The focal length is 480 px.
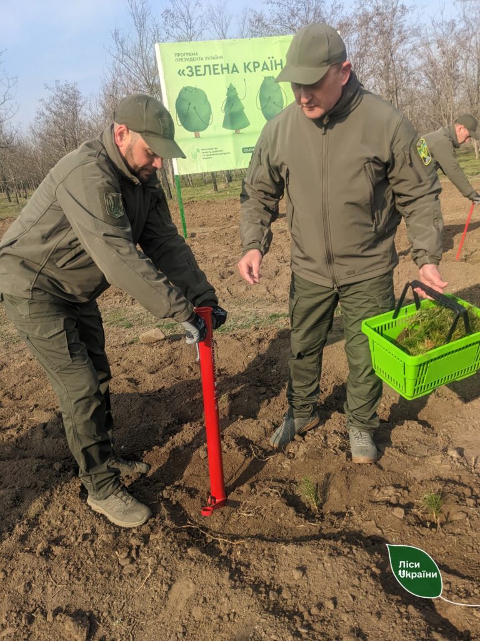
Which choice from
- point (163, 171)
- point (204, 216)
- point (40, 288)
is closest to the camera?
point (40, 288)

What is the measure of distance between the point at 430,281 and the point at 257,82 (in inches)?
314

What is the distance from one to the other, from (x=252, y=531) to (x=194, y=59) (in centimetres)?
852

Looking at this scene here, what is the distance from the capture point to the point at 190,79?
885 centimetres

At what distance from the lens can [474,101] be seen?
81.6 ft

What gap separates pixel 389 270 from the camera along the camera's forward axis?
2.87 m

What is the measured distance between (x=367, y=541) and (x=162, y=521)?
1.13 meters

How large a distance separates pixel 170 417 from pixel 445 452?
6.63ft

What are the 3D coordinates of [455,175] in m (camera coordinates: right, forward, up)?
(2.97, 6.65, 1.99)

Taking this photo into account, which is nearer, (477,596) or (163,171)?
(477,596)

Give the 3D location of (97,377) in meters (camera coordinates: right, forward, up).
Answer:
(-0.79, 2.68, -0.32)

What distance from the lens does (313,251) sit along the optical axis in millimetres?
2865

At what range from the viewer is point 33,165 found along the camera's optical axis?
34.3 meters

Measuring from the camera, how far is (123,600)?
233 centimetres

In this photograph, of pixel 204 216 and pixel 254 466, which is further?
pixel 204 216

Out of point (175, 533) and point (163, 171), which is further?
point (163, 171)

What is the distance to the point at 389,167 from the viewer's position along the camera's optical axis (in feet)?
8.64

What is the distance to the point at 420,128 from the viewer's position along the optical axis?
34.5 metres

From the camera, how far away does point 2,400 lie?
4.28 meters

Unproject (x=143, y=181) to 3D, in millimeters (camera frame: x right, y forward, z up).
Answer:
(-522, 2617, 748)

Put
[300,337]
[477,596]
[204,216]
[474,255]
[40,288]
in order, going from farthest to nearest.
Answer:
[204,216], [474,255], [300,337], [40,288], [477,596]

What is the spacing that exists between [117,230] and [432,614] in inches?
86.3

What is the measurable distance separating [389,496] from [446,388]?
5.01ft
